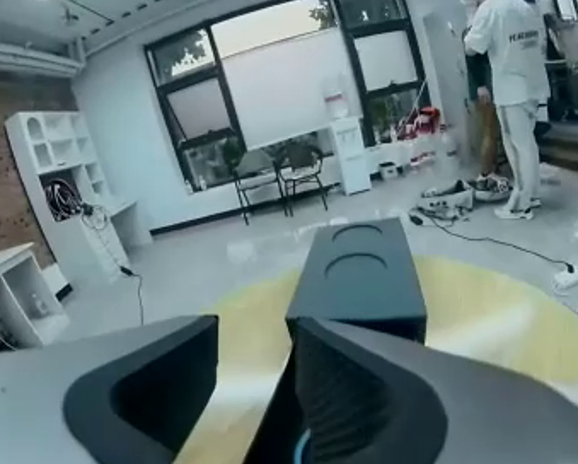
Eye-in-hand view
Looking at the spot at pixel <41, 265> and the spot at pixel <270, 7>, what sits nearer the lens is the spot at pixel <41, 265>.
The estimated depth of the spot at pixel <336, 108> from the camera is 2.5 m.
The real-world distance between the spot at pixel <324, 40> and the spot at pixel <336, 108> is approximately 1.1 m.
The picture puts the spot at pixel <159, 156> at a depth of 2.9 m.
The camera sees the spot at pixel <324, 40> at a depth of 2.6 m.
In this image, the depth of the spot at pixel <210, 154> is roughly 3.2 m.
Along the camera's viewing axis, the spot at pixel <164, 208> is 3.1 m out.
